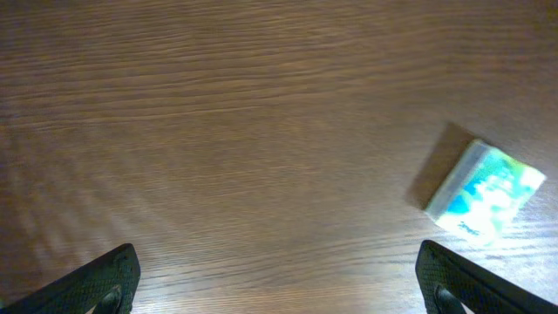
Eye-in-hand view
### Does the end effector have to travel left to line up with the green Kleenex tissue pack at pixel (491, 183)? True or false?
False.

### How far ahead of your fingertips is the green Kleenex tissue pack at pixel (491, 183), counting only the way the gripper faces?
4.5 inches.

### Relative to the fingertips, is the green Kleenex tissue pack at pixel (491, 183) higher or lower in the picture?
Higher.

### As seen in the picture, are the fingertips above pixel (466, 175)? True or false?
False.

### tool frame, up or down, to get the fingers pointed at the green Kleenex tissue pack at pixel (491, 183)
Down.

